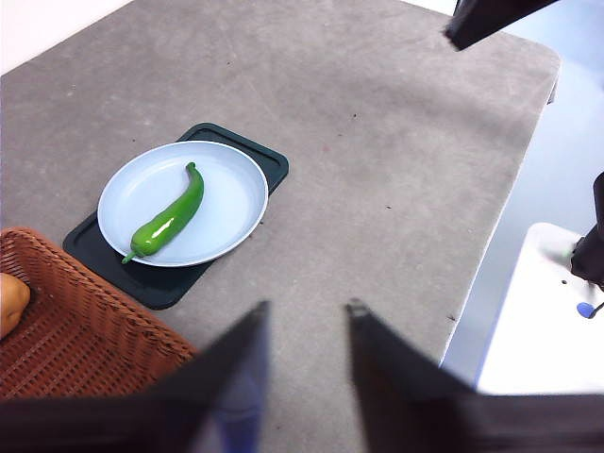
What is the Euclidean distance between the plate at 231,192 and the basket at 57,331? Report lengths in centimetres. 25.1 cm
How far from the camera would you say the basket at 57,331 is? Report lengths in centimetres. 43.8 cm
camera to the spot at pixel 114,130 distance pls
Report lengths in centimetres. 63.9 cm
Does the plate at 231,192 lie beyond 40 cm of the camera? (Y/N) Y
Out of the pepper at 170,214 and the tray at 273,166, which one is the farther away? the tray
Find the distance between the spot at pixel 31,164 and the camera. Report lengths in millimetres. 594 mm
